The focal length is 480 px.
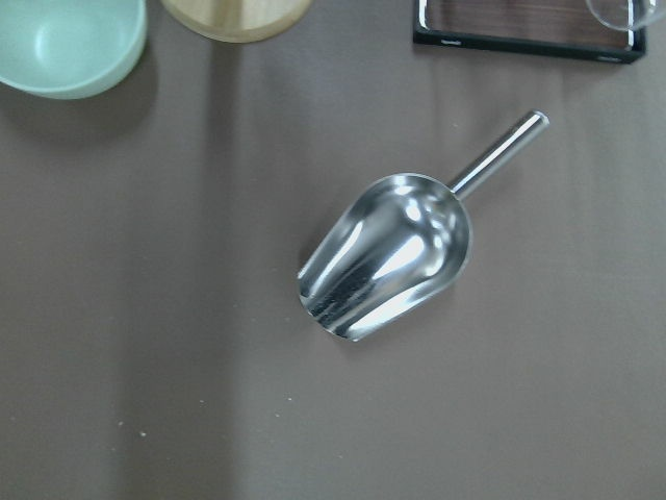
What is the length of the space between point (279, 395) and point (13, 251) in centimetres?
24.5

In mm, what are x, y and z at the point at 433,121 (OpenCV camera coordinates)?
(88, -113, 427)

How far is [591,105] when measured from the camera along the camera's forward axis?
1.440 feet

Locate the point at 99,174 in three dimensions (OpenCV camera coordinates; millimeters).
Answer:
(-196, -62, 401)

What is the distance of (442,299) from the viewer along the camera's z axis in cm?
40.6

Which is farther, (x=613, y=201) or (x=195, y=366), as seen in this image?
(x=613, y=201)

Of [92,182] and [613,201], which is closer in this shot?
[92,182]

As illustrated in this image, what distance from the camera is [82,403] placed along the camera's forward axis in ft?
1.246

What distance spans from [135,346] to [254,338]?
95mm

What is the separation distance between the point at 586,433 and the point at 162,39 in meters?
0.496

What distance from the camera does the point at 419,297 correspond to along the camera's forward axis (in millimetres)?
386

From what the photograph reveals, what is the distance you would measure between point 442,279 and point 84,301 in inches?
11.37

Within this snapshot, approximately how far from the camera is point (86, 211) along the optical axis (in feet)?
1.301

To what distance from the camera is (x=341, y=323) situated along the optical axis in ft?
1.257

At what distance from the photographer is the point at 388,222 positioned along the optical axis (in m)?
0.380

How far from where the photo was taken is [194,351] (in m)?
0.390

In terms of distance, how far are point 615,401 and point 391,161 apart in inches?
11.07

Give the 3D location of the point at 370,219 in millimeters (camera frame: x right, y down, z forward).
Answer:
(29, -23, 382)

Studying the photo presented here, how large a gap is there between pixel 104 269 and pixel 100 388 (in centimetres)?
9.4

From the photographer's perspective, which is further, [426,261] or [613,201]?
[613,201]

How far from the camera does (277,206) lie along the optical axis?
0.408 m
